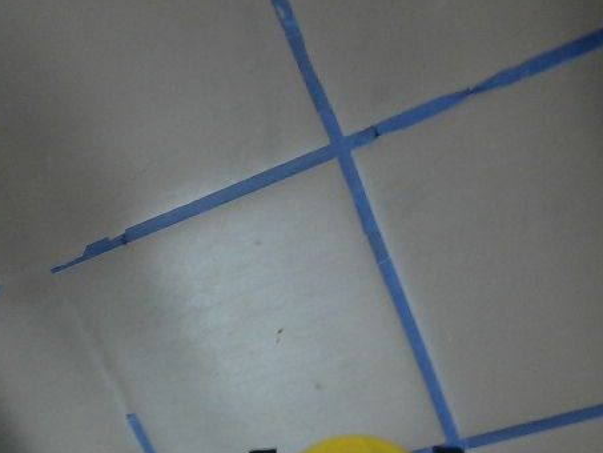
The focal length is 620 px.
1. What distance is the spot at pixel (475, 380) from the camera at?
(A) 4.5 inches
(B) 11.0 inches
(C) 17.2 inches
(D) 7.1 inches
C
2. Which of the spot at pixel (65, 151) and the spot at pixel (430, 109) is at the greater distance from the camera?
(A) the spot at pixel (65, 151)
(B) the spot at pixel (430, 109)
A
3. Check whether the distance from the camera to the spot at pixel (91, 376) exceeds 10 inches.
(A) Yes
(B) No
A
